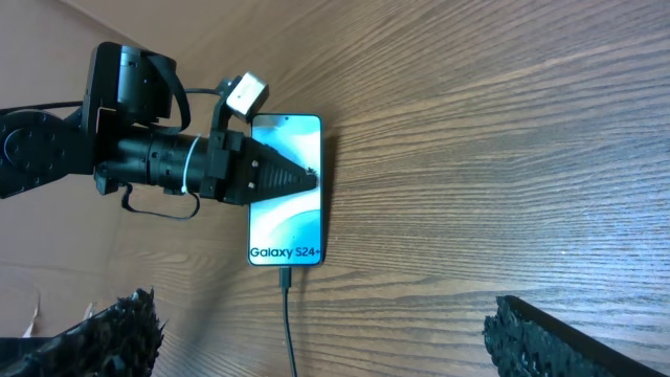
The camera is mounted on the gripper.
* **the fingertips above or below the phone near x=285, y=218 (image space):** below
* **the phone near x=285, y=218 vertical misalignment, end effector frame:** down by 4 inches
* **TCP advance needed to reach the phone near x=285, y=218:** 9 inches
